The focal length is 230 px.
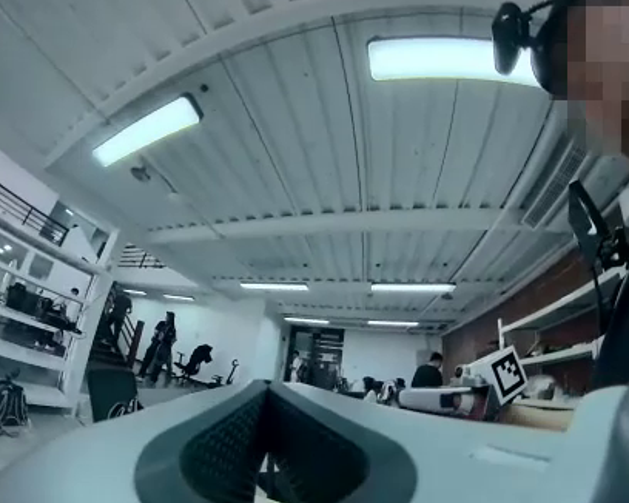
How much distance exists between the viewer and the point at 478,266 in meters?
3.39

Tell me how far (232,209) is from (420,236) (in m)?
2.35

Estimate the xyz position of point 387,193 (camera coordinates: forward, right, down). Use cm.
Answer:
(230.4, 73.1, -57.0)

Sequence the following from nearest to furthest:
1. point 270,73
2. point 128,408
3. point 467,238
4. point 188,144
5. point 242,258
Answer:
point 128,408
point 270,73
point 188,144
point 467,238
point 242,258

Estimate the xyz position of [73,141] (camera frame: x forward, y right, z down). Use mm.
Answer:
(1353, -2171, -1103)

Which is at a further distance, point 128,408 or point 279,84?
point 279,84

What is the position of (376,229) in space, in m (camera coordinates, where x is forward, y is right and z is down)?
(2.499, 0.665, -0.238)

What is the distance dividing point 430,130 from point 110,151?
2508 mm

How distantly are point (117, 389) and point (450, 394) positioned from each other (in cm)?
169.3

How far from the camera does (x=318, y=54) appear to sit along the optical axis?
1.21 m

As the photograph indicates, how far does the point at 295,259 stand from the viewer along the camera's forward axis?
3797 mm

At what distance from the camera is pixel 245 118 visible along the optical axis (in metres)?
1.62

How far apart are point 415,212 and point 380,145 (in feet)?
2.99

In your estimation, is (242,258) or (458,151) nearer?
(458,151)

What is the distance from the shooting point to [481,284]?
151.90 inches

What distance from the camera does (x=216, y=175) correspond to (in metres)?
2.18

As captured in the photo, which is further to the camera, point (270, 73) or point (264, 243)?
point (264, 243)

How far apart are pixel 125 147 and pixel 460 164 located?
106.82 inches

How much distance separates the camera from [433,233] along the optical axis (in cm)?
280.1

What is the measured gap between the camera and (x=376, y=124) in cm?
164.3

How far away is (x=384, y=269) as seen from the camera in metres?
3.79

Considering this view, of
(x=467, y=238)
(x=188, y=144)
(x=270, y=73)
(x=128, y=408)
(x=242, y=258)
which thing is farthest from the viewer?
(x=242, y=258)

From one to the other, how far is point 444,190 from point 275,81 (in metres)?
1.77
